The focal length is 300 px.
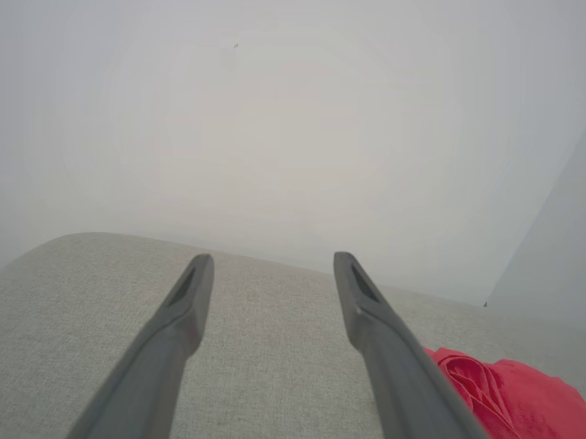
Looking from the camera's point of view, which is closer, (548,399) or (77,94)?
(548,399)

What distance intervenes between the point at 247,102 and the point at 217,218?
216 mm

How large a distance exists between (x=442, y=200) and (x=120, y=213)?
599mm

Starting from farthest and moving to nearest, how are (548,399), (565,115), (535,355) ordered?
1. (565,115)
2. (535,355)
3. (548,399)

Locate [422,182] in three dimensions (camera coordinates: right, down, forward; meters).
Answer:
(0.231, -0.067, 0.552)

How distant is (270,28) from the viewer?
0.443 m

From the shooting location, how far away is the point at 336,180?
0.545 meters

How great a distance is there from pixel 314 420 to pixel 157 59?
20.27 inches

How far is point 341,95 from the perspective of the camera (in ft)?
1.604

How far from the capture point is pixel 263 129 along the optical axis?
505mm

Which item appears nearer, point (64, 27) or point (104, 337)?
point (104, 337)

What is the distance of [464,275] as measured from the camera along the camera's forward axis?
0.631 metres

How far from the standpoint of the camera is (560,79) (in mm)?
488

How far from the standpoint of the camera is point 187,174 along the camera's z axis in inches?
20.96

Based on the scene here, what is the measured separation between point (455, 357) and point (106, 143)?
575mm

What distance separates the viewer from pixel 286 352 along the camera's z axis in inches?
11.83

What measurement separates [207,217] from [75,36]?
1.161ft

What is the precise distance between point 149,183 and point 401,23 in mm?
490

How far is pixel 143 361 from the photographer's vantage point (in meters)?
0.063

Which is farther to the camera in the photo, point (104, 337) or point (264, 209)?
point (264, 209)

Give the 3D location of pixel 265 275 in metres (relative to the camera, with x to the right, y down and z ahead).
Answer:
(-0.038, 0.076, 0.412)

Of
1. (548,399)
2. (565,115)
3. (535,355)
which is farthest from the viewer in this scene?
(565,115)

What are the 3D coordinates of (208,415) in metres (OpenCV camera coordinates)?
(-0.065, 0.152, 0.234)
